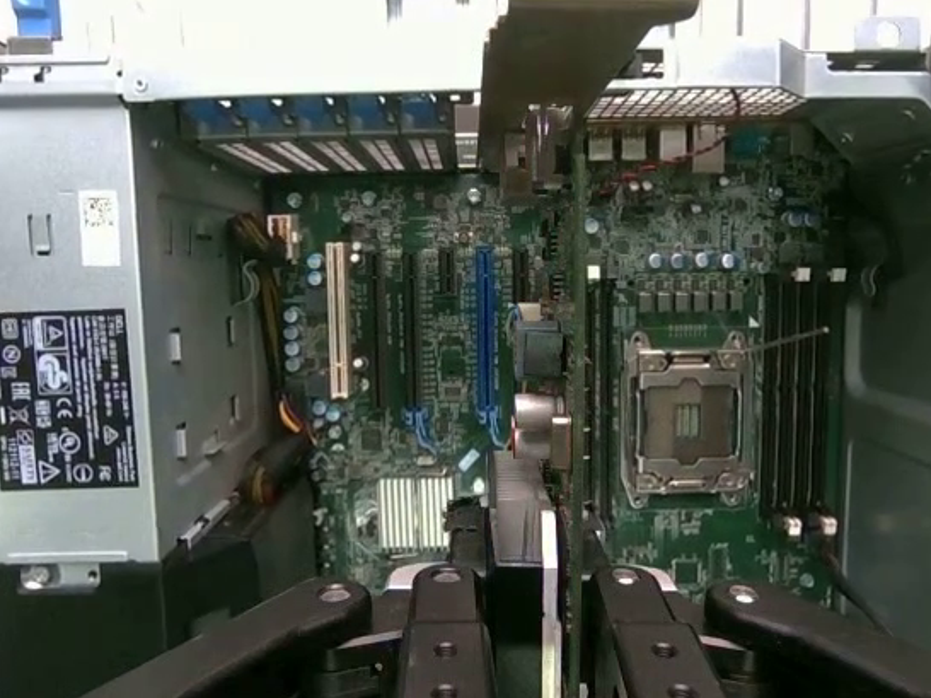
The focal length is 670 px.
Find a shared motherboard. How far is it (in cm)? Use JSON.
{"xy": [437, 309], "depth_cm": 38.1}
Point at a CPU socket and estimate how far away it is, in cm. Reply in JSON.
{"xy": [682, 398], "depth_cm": 38.5}
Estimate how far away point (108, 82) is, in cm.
22.5
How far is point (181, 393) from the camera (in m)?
0.268
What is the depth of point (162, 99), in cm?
22.5
